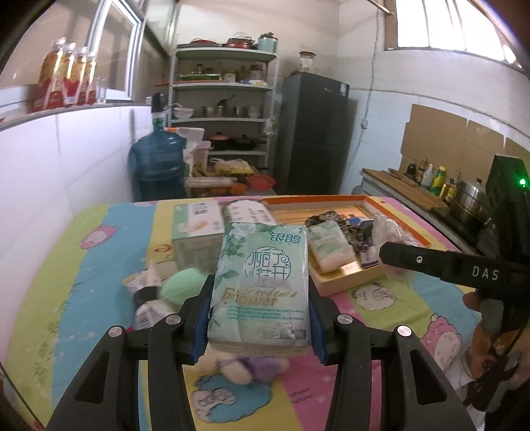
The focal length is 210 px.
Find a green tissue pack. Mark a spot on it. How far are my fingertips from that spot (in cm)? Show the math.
Where the fingertips would meet: pixel (261, 280), depth ≈ 13.1 cm
Green tissue pack: pixel (262, 282), depth ≈ 9.7 cm
Forward = object depth - fingertip depth = 9.7 - 13.1 = -3.4 cm
Right of the fingertips ≈ 0.1 cm
Down from the fingertips ≈ -0.8 cm
Distance = sqrt(forward^2 + right^2 + down^2) = sqrt((-3.4)^2 + 0.1^2 + (-0.8)^2) = 3.5 cm
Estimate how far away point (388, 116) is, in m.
1.419
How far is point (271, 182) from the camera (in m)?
1.322
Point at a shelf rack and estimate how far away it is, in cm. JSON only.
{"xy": [225, 99], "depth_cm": 185.9}
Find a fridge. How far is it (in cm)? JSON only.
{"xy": [315, 133], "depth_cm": 182.4}
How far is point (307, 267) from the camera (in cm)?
10.8
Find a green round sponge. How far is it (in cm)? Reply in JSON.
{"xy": [182, 285], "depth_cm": 18.8}
